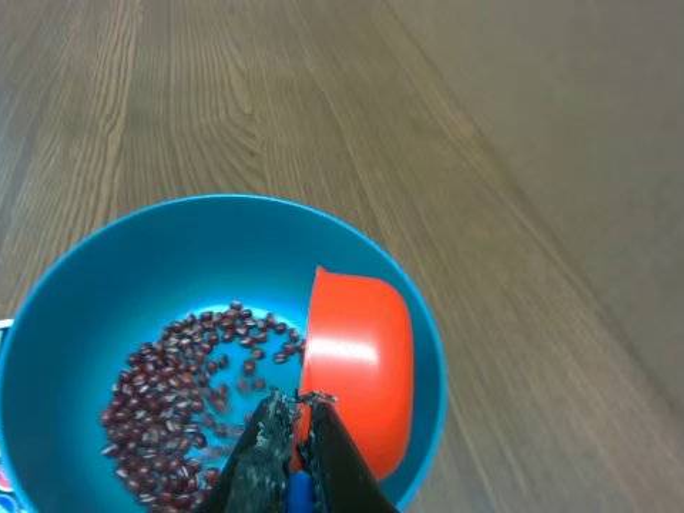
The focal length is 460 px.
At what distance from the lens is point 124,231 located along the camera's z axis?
20.9 centimetres

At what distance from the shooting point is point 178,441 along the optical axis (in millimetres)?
203

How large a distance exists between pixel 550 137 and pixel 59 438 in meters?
0.430

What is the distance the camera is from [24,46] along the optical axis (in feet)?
1.554

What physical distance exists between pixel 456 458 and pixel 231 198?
194mm

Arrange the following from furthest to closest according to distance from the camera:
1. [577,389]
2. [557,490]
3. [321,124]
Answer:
[321,124] > [577,389] > [557,490]

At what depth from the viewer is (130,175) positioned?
37.3 centimetres

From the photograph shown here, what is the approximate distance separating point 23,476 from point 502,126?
49.0 centimetres

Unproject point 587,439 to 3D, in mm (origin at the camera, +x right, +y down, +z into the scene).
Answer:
(152, 114, 298)

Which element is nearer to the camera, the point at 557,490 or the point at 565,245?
the point at 557,490

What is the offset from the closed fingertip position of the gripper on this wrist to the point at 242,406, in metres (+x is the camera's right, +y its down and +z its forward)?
(-0.041, 0.039, 0.127)

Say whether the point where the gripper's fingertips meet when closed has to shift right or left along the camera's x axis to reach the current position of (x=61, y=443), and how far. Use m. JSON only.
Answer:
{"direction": "left", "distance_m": 0.103}

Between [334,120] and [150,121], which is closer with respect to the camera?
[150,121]

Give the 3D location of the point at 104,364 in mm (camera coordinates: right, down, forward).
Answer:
(-113, 51, 212)

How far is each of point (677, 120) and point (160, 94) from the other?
43.7 centimetres

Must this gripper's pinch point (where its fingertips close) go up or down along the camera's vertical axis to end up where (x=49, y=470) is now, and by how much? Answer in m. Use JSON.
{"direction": "down", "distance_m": 0.042}

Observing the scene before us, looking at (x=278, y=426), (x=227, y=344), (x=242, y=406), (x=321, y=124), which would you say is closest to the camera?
(x=278, y=426)

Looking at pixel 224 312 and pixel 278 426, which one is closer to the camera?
pixel 278 426

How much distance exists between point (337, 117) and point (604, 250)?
28.1 cm

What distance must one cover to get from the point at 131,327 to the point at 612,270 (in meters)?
0.348

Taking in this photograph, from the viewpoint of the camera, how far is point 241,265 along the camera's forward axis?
0.829ft

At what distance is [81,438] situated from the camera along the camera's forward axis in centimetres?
18.6

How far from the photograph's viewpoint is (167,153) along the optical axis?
40.1 centimetres

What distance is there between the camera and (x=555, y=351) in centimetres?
34.0

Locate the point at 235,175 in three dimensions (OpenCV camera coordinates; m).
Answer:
(-0.093, -0.071, 0.399)

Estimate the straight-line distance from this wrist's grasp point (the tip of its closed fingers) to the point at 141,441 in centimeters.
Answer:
14.1

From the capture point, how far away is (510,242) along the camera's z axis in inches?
16.13
